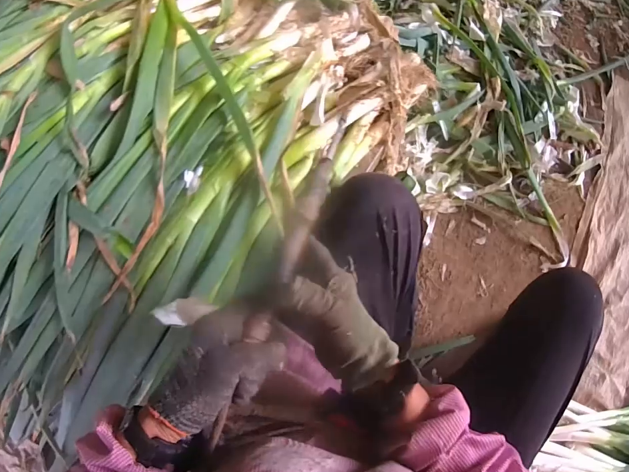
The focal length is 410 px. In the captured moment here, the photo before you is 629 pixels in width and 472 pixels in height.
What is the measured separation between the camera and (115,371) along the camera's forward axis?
1.569 ft

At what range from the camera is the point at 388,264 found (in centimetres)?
49.9

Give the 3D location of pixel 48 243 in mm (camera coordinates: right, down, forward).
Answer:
(-323, 11, 422)

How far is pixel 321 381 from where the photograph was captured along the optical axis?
44.0 centimetres

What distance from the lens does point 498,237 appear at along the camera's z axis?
3.072ft

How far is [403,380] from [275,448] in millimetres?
129

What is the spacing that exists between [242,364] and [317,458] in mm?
109

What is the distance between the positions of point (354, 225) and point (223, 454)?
30.5 centimetres

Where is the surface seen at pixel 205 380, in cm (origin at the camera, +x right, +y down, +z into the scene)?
(-8.3, 11.2, 29.4)

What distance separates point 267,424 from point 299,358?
84 mm

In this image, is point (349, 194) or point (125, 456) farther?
point (349, 194)

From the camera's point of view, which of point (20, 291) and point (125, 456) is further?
point (20, 291)

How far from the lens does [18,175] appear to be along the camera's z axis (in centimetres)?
40.7

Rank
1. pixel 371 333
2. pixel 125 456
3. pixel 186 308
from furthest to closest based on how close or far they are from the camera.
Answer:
pixel 186 308, pixel 371 333, pixel 125 456

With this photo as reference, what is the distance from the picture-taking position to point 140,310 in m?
0.485

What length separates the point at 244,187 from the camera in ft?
1.754

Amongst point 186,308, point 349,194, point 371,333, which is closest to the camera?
point 371,333

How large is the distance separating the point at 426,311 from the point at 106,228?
717mm

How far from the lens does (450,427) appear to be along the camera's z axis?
0.317m

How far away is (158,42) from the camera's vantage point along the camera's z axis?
1.602 ft

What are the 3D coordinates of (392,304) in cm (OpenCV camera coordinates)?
(9.7, 8.6, 50.0)

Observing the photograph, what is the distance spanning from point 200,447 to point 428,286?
0.690 m
